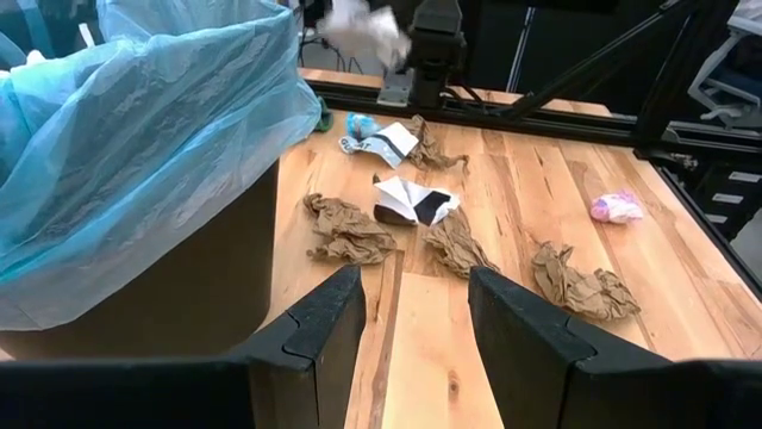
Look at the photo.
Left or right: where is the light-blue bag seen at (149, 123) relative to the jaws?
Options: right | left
left
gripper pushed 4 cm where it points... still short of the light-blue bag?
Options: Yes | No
Yes
